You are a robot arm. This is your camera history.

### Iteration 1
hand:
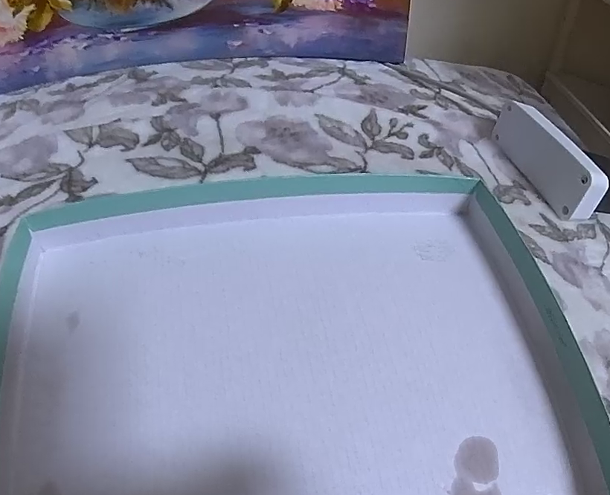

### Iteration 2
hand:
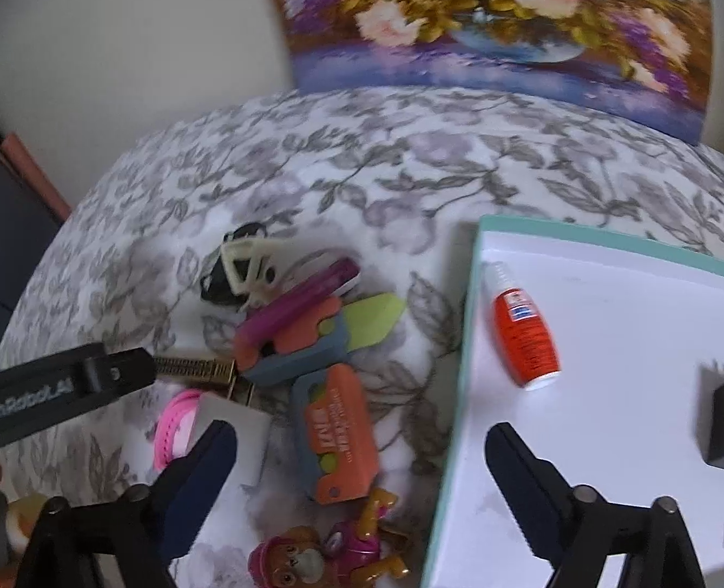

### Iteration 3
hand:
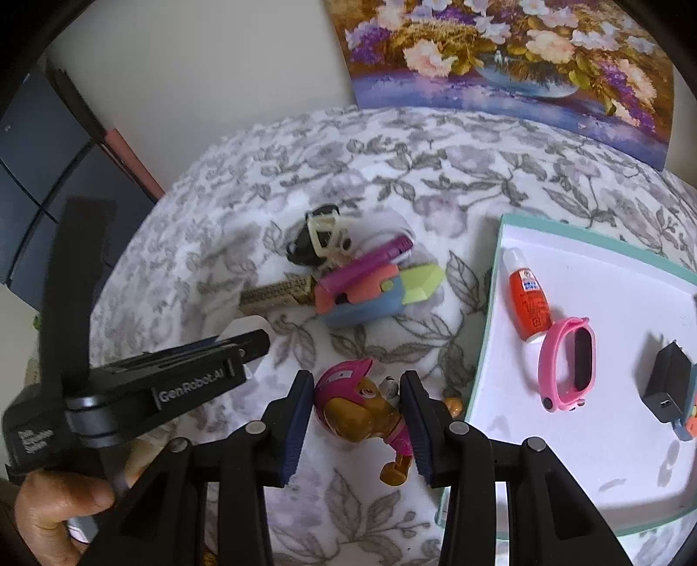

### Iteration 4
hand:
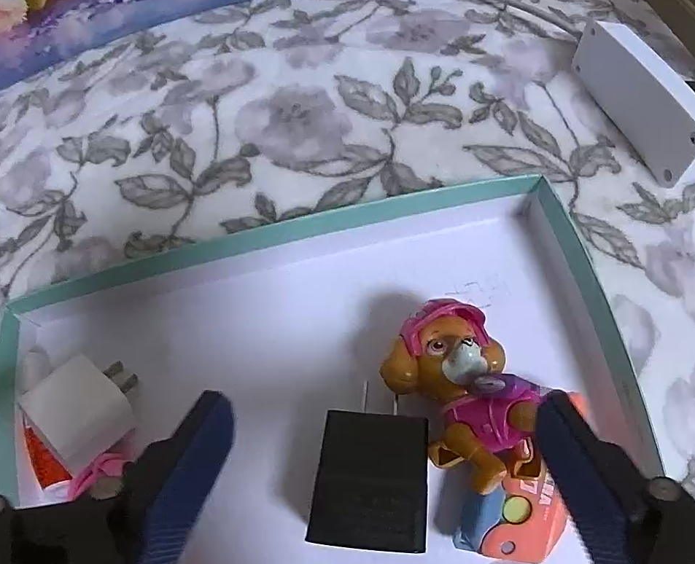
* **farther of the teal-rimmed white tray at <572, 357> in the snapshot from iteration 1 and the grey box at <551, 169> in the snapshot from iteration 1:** the grey box
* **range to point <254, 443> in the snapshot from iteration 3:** 0.07m
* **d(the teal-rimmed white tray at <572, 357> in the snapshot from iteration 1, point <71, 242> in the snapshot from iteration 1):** 0.29m
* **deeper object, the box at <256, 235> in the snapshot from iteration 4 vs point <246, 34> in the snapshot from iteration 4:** point <246, 34> in the snapshot from iteration 4
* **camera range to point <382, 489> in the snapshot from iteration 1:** 0.17m
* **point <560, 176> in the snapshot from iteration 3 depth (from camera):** 0.21m
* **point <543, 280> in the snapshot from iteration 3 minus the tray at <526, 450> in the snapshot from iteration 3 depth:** 0.11m
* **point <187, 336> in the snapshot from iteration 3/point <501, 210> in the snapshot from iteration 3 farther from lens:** point <187, 336> in the snapshot from iteration 3
